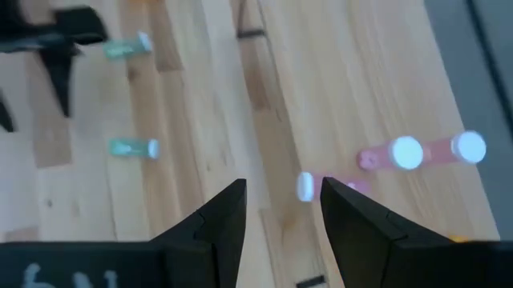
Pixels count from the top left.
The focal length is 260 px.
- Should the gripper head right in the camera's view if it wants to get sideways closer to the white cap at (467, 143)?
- yes
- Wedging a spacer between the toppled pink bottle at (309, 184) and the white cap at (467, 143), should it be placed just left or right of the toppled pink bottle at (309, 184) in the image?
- right
